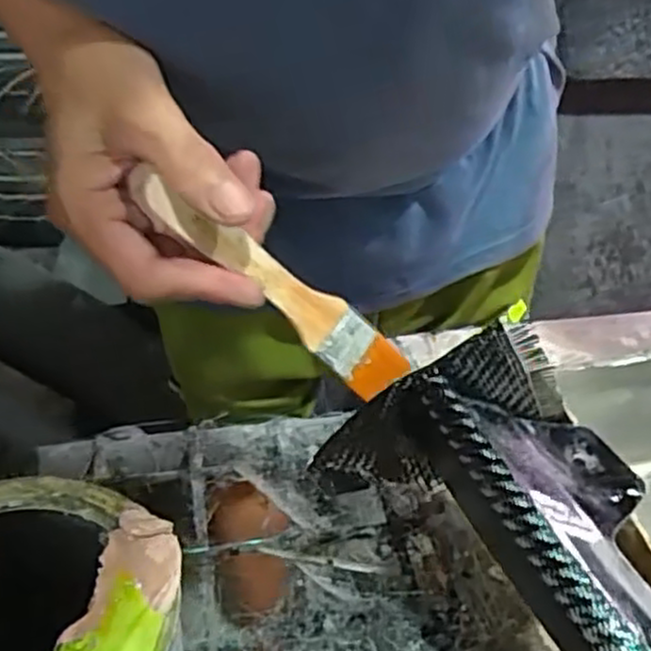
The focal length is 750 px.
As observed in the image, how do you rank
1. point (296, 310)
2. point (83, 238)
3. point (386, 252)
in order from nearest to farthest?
point (83, 238), point (296, 310), point (386, 252)

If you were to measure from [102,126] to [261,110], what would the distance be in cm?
7.3

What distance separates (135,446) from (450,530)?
7.80 inches

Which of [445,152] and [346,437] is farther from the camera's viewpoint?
[445,152]

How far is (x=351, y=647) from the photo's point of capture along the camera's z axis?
1.197ft

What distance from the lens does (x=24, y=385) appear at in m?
1.02

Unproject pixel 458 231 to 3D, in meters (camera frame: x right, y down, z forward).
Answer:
(0.104, -0.073, 0.583)

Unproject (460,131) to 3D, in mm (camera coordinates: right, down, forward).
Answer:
(80, -115, 444)

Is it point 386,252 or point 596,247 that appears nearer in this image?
point 386,252

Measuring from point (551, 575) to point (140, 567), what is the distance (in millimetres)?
140

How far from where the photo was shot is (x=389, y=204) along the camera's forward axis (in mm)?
534

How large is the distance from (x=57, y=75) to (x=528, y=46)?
9.27 inches

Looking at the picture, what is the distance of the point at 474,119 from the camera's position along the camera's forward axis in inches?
17.32

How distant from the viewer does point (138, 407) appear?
1.07 metres

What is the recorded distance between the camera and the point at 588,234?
1298 millimetres

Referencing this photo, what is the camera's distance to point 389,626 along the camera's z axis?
37.4 cm

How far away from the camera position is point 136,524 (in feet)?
0.84

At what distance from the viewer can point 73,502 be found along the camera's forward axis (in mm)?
271

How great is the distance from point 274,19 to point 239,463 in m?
0.25

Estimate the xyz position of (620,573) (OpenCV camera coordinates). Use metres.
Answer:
(0.107, 0.090, 0.260)

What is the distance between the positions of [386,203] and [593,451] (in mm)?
271

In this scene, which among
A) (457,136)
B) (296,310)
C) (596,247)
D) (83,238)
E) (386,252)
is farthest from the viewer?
(596,247)
